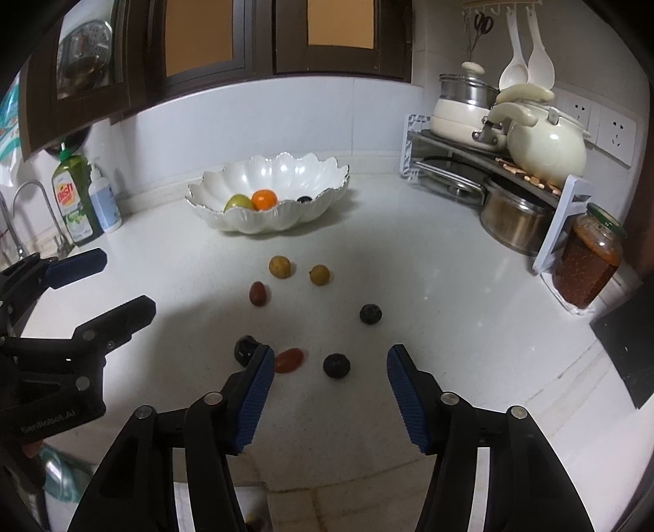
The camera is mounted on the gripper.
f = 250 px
Input: If the gripper ignored the item closer to the image's top edge, which of the orange fruit at (264,200) or the dark berry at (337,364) would it pick?
Output: The dark berry.
Input: Sorting items by how far they are from the camera, closest first, does the dark berry come after the orange fruit at (264,200)?
Output: No.
Input: If the camera were focused on the dark berry, would switching to the orange fruit at (264,200) mean focusing farther away?
Output: Yes.
